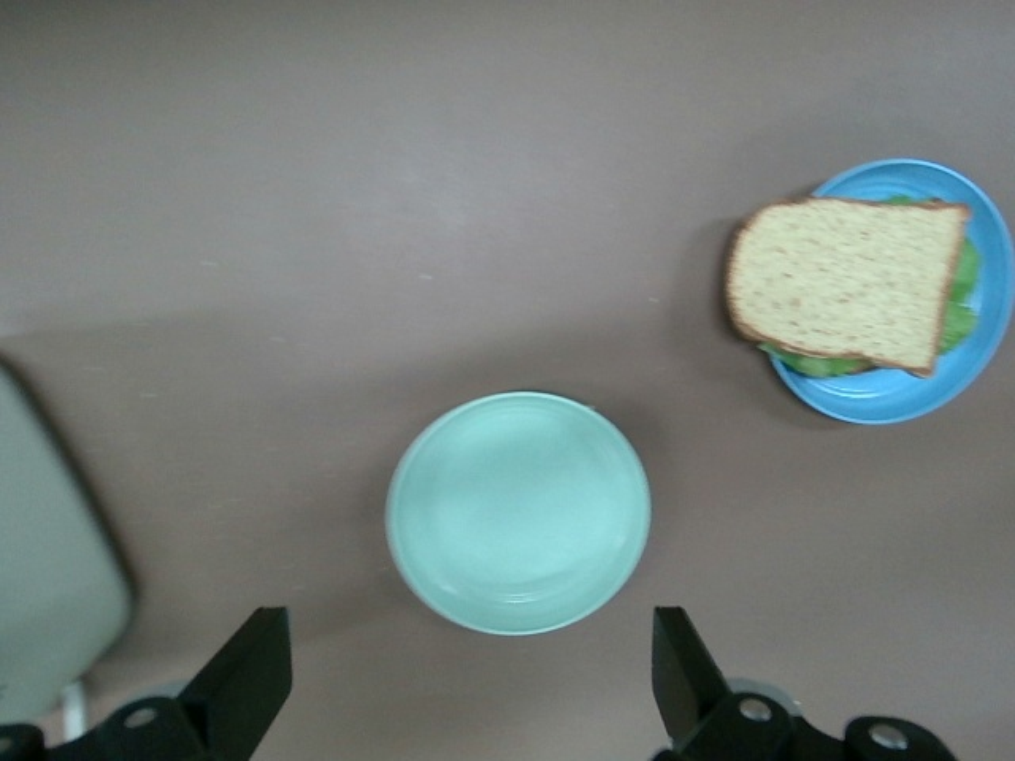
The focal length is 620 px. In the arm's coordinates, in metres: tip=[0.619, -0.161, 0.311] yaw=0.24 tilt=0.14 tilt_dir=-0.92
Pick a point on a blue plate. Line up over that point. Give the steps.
Blue plate: pixel (519, 511)
Spot straight below the gripper: (476, 381)
Gap right in the picture ≈ 0.032 m
Gap up in the picture ≈ -0.106 m
Picture right, in the arm's axes = (cos(yaw), sin(yaw)) = (cos(0.24), sin(0.24)) = (0.971, 0.238)
Picture up, in the arm's axes = (-sin(yaw), cos(yaw)) = (-0.238, 0.971)
Move = gap right × picture right + gap up × picture up = 0.032 × (0.971, 0.238) + (-0.106) × (-0.238, 0.971) = (0.056, -0.095) m
New position = tip + move = (0.619, -0.161) + (0.056, -0.095) = (0.675, -0.256) m
Length of the move = √(0.056² + (-0.095)²) = 0.110 m
Already lined up (within 0.02 m)? 0.110 ≥ 0.02, so no
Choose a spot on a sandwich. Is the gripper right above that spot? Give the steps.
Sandwich: pixel (844, 286)
Spot straight below the gripper: (476, 381)
Gap right in the picture ≈ 0.260 m
Gap up in the picture ≈ 0.070 m
Picture right, in the arm's axes = (cos(yaw), sin(yaw)) = (cos(0.24), sin(0.24)) = (0.971, 0.238)
Picture up, in the arm's axes = (-sin(yaw), cos(yaw)) = (-0.238, 0.971)
Move = gap right × picture right + gap up × picture up = 0.260 × (0.971, 0.238) + 0.070 × (-0.238, 0.971) = (0.236, 0.130) m
New position = tip + move = (0.619, -0.161) + (0.236, 0.130) = (0.855, -0.031) m
Length of the move = √(0.236² + 0.130²) = 0.269 m
Lined up (within 0.02 m)? 0.269 ≥ 0.02, so no
